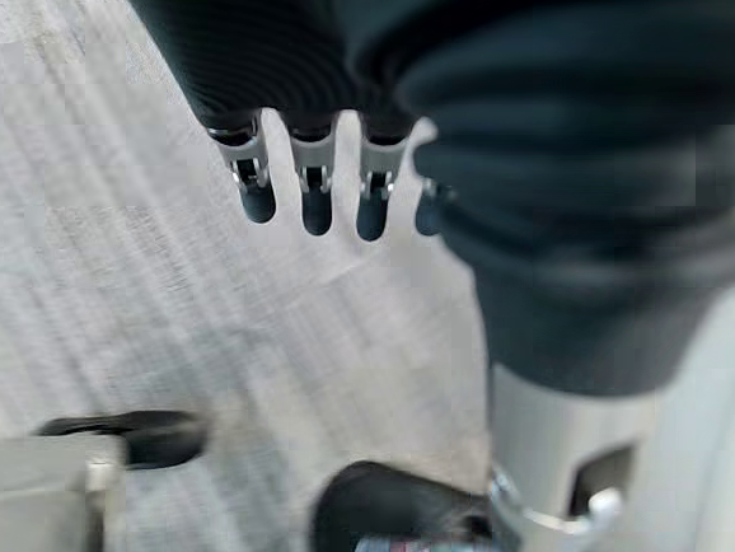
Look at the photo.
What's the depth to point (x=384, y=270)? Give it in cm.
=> 55.9 cm
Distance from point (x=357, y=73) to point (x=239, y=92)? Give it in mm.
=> 27 mm
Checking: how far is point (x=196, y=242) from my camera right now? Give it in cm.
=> 49.1 cm
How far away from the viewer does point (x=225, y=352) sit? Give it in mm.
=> 484 mm
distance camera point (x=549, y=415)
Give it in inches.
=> 2.3 in
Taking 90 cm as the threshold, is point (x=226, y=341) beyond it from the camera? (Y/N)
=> N
